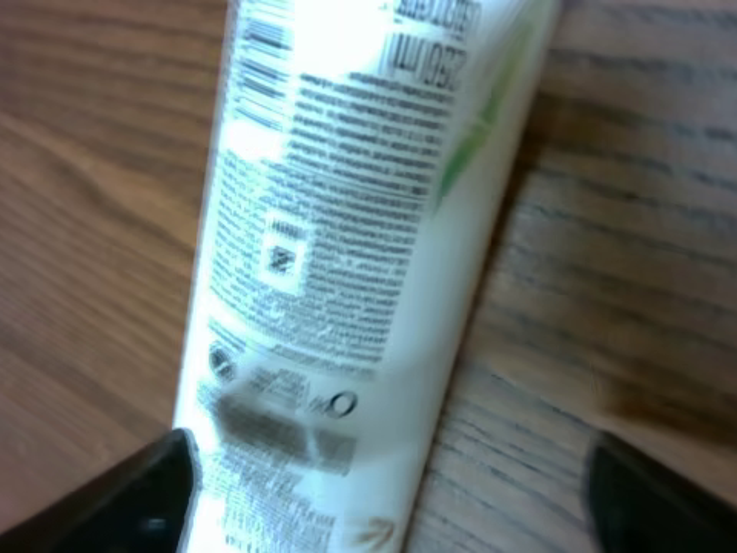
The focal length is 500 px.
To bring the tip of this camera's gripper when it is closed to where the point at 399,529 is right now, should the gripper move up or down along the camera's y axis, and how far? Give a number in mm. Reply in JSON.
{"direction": "down", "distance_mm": 25}

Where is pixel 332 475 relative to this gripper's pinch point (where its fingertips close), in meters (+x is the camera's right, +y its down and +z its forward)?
(-0.011, 0.006, 0.007)

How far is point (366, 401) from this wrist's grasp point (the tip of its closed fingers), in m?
0.011

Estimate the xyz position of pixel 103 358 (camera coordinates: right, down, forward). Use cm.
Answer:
(-8.6, 2.7, 16.4)

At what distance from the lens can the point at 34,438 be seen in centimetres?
18.7

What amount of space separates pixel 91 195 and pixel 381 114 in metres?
0.119

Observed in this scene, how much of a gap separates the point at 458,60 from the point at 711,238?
6.4 cm

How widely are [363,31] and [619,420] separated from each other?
94mm

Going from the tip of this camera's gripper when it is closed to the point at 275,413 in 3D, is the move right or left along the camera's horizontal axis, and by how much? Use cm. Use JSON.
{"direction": "left", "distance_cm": 2.2}

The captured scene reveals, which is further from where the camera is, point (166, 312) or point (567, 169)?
point (166, 312)

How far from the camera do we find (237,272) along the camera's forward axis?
89 millimetres

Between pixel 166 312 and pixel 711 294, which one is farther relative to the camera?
pixel 166 312

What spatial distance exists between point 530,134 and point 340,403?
6.7cm

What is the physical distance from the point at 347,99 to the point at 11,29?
141 mm

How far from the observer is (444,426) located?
12.3 centimetres

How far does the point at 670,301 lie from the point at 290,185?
78 mm

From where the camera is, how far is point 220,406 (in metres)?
0.101

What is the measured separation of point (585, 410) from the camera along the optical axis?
109 mm

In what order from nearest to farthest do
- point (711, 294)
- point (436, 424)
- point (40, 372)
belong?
point (711, 294) → point (436, 424) → point (40, 372)

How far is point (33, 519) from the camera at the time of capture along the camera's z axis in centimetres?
6.3

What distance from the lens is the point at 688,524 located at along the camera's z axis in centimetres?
6.1

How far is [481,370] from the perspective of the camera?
116 millimetres

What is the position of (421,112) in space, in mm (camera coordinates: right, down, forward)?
(8, -23, 70)

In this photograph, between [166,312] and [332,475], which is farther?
[166,312]

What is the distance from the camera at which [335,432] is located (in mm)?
98

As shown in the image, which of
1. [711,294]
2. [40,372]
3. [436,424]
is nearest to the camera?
[711,294]

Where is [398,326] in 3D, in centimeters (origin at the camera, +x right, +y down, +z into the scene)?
(0.6, 0.9, 9.0)
